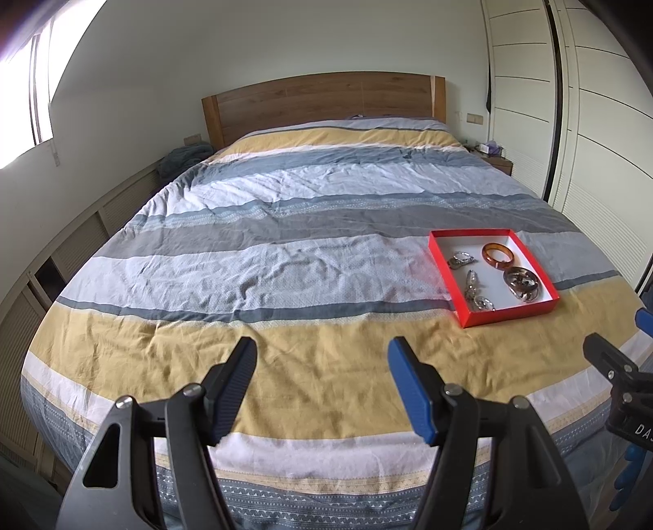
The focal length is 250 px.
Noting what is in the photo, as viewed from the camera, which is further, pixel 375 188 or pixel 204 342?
pixel 375 188

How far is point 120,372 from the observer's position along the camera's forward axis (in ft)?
0.938

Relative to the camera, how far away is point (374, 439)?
221 millimetres

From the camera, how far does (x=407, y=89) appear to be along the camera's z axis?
140.0cm

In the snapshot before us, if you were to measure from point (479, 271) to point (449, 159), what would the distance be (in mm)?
892

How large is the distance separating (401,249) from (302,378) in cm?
30.8

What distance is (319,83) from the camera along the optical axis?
1410mm

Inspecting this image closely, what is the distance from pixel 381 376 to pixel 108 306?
1.822 ft

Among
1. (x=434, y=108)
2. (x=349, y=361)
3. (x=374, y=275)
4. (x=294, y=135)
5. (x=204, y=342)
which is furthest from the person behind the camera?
(x=434, y=108)

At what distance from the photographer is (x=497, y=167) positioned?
1436 millimetres

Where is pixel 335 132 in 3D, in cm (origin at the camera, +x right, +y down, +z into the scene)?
(7.1, -84.6, 131.7)

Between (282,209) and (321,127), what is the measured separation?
3.277ft

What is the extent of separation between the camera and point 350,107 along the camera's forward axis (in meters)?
1.518

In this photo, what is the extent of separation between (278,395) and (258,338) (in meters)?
0.095

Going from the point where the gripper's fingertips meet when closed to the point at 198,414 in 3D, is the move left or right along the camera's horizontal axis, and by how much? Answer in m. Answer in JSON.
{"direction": "left", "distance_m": 0.040}

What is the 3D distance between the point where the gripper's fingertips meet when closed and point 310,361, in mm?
193

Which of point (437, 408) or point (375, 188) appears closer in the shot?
point (437, 408)

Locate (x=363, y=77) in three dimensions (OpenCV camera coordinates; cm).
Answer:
(28.5, -141.4, 137.2)

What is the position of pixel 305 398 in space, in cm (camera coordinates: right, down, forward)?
(-2.1, 14.4, 26.6)

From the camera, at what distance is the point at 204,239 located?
58.3 cm

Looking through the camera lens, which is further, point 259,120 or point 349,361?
point 259,120

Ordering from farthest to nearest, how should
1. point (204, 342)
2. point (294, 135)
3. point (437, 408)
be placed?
point (294, 135)
point (204, 342)
point (437, 408)

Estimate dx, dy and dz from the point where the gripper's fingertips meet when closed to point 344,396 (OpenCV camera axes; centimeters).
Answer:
(2.4, 10.6, 13.4)

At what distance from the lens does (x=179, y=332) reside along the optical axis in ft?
1.164

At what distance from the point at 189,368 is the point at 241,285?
0.173 meters

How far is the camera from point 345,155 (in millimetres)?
1064

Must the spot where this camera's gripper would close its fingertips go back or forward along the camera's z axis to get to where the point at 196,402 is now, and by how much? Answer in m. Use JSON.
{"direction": "back", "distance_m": 0.063}
